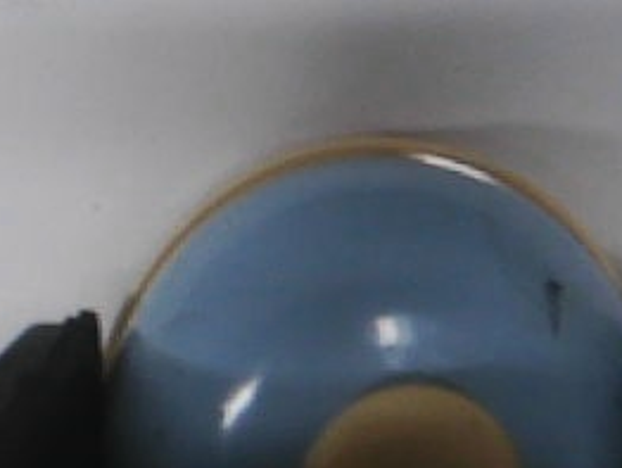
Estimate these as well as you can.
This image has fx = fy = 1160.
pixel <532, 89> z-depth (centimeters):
14.9
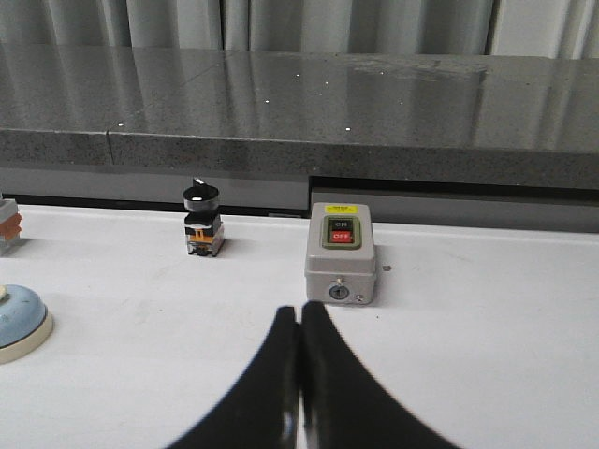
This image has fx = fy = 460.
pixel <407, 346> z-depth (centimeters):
35.8
